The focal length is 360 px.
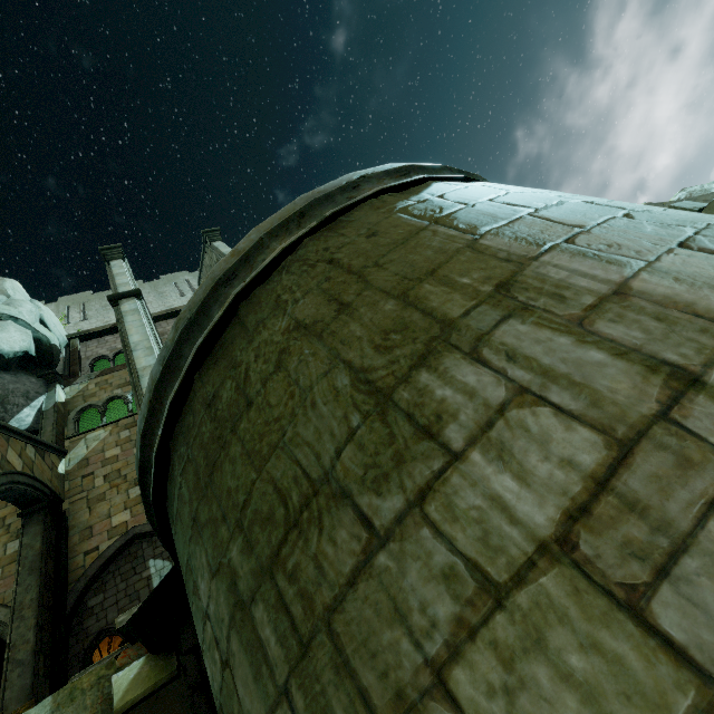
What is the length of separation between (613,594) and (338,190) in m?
2.92

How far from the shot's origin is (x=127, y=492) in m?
11.6

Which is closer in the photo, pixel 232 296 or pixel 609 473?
pixel 609 473

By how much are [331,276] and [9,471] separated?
37.3ft

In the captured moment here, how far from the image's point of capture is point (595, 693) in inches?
33.3

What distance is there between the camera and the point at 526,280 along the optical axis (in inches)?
64.8

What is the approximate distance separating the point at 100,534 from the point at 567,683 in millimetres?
13251

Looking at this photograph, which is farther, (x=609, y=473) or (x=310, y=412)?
(x=310, y=412)

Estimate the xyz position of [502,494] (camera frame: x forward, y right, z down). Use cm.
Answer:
(115, 47, 44)

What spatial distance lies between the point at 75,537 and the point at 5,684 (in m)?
3.91

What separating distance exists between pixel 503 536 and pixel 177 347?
101 inches

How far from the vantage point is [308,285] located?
2.33 metres

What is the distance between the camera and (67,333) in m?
22.6

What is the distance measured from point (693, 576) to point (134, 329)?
35.1ft

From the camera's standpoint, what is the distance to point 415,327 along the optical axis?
1.70 m

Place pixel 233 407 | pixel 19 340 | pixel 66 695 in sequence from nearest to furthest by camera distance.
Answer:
pixel 233 407 < pixel 66 695 < pixel 19 340

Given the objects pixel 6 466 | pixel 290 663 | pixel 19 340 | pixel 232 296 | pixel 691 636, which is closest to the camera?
pixel 691 636

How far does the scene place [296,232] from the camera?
2.75 meters

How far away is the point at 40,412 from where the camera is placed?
14.1m

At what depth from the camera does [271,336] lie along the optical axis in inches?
87.6

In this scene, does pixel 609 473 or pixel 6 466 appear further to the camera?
pixel 6 466

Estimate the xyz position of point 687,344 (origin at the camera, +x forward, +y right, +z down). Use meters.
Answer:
(1.19, 1.10, -0.04)

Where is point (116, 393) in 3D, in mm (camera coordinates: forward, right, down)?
(15844, -10670, 1609)
